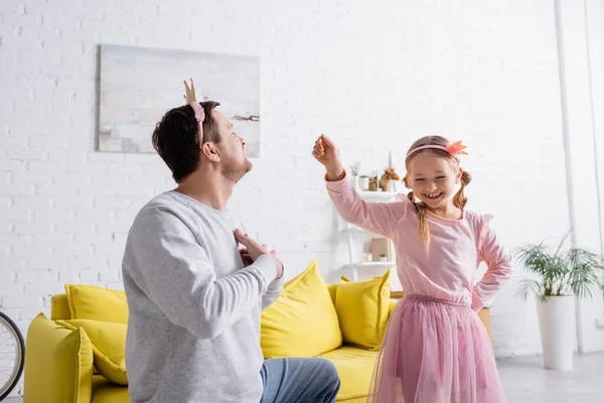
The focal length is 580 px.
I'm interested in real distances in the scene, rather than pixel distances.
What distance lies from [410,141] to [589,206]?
73.9 inches

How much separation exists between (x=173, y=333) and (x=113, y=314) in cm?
131

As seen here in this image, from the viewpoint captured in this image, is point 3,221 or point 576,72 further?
point 576,72

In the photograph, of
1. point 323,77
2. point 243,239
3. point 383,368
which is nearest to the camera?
point 243,239

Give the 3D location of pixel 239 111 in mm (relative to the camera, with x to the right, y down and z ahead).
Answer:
(-479, -686, 4449)

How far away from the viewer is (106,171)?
412 centimetres

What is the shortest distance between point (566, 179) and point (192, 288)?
4968 mm

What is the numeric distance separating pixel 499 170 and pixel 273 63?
2217 mm

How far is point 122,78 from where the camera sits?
420 centimetres

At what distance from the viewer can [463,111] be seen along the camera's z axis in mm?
5117

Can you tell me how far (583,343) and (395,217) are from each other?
4.03 meters

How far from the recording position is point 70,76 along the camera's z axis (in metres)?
4.12

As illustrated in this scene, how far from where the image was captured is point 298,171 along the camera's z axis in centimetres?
457

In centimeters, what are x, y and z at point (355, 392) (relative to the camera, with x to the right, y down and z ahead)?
(23, 83, 253)

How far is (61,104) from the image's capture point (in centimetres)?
408

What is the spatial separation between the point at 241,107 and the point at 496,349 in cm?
297

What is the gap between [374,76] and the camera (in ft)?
16.0

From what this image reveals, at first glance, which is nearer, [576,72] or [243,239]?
[243,239]

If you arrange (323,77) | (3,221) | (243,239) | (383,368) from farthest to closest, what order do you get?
(323,77) → (3,221) → (383,368) → (243,239)

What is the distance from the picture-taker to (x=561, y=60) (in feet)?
17.9

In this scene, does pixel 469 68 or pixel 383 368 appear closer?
pixel 383 368

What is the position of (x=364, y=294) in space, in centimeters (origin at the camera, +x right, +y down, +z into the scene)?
(33, 49, 305)

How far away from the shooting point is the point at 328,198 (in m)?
4.71
